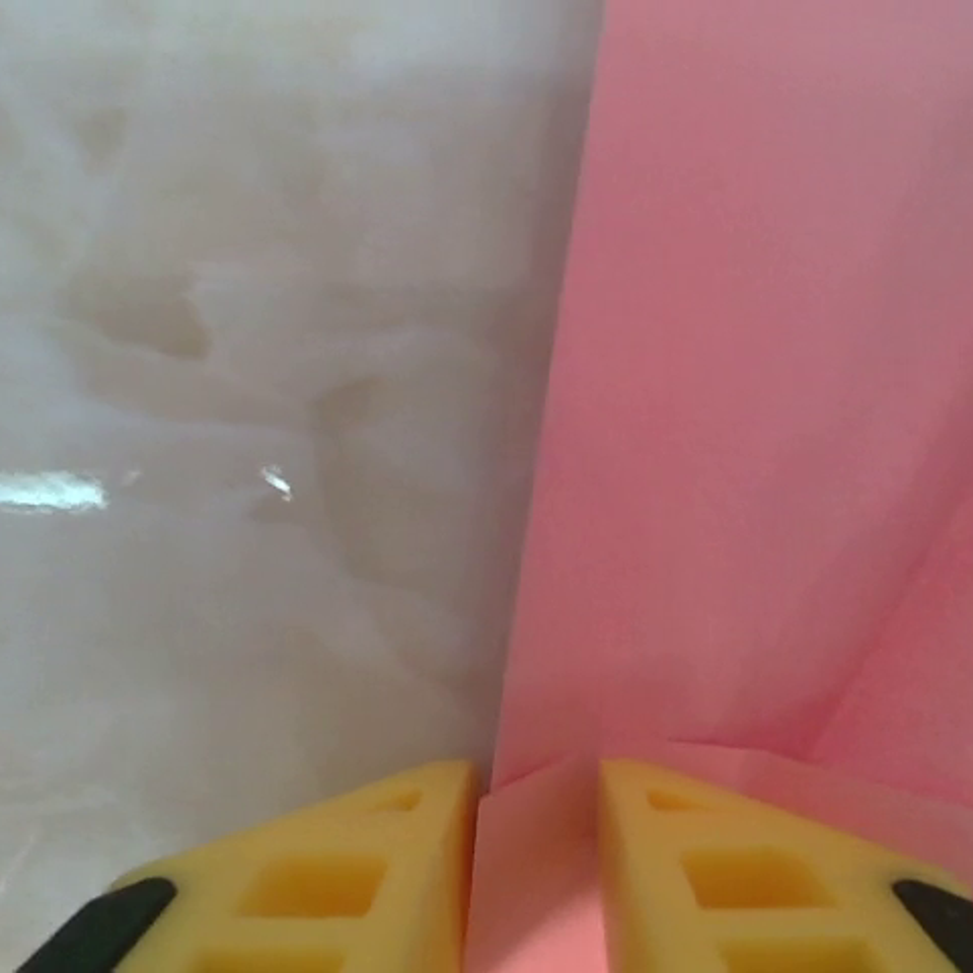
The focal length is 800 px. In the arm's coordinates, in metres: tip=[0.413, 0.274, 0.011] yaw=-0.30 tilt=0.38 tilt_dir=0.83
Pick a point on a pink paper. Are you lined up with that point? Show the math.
Pink paper: at (860, 406)
Going straight down, the gripper lands at: (539, 796)
Gap right in the image ≈ 0.036 m
Gap up in the image ≈ 0.046 m
Image right, in the arm's axes = (cos(yaw), sin(yaw)) = (cos(-0.30), sin(-0.30)) = (0.955, -0.296)
Image up, in the arm's axes = (-sin(yaw), cos(yaw)) = (0.296, 0.955)
Move = gap right × image right + gap up × image up = 0.036 × (0.955, -0.296) + 0.046 × (0.296, 0.955) = (0.048, 0.033) m
New position = tip + move = (0.413, 0.274) + (0.048, 0.033) = (0.461, 0.307) m
Length of the move = √(0.048² + 0.033²) = 0.058 m
Lined up (within 0.02 m)? 0.058 ≥ 0.02, so no
